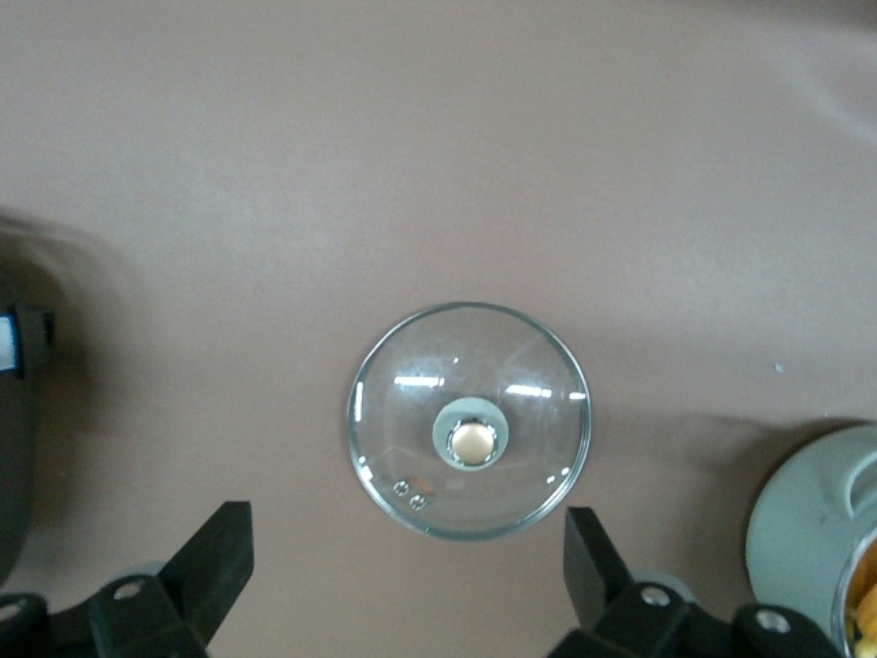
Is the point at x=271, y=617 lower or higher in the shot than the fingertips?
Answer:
Lower
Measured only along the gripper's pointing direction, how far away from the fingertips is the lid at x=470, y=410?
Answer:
~326 millimetres
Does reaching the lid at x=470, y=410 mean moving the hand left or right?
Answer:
Right
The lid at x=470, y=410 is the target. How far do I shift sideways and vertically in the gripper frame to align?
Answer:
Right 36 millimetres; down 36 millimetres
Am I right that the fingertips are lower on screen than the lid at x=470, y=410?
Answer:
Yes
